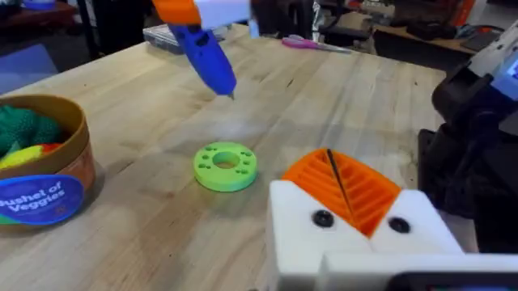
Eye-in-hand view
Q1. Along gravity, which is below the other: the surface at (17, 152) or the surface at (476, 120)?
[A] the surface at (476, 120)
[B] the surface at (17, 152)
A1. B

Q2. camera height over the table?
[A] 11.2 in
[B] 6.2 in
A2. A

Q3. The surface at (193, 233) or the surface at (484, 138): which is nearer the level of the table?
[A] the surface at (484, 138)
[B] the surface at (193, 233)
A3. B

